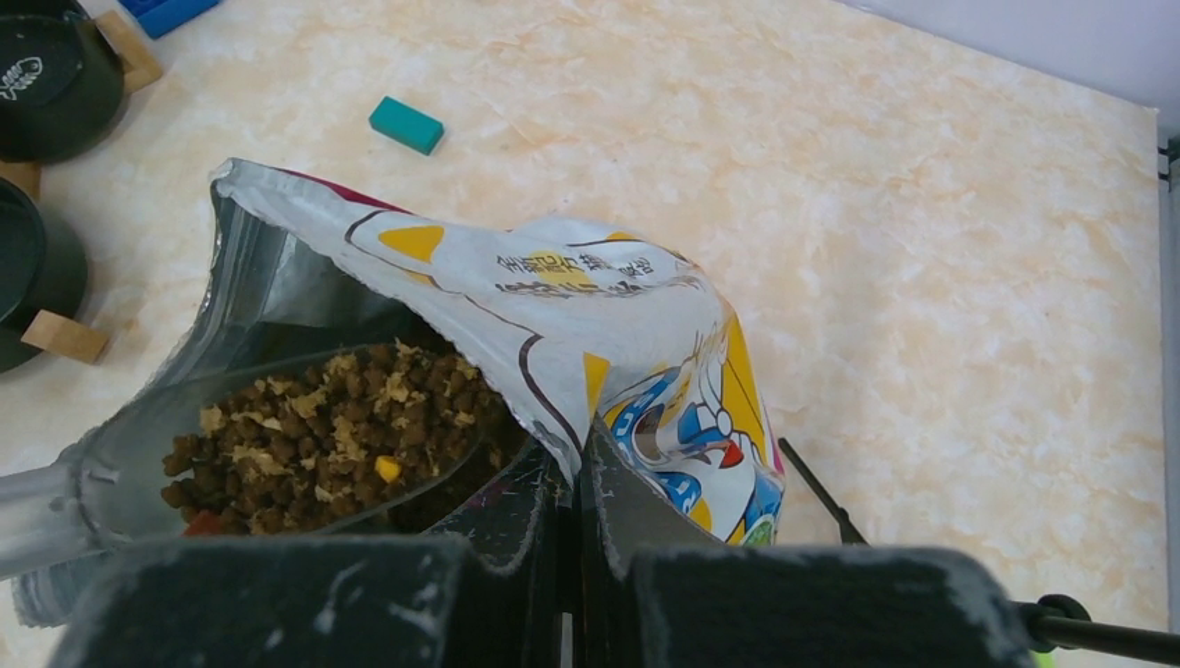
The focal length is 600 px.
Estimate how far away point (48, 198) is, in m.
0.416
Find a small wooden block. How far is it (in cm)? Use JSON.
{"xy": [54, 334], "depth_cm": 34.8}
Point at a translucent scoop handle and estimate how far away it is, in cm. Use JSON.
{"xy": [46, 536], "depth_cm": 15.6}
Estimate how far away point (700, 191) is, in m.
0.479
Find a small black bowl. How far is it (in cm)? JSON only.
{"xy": [42, 256], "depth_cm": 35.1}
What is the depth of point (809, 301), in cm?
46.1
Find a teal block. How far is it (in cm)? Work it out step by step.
Pixel: (400, 121)
Edge pixels: (376, 110), (438, 141)
Apparent span = sqrt((438 - 376)^2 + (141 - 110)^2) = 69 px
Real span ≈ 5.3 cm
Depth = focal length * real span / apparent span = 600 * 5.3 / 69 = 46.1 cm
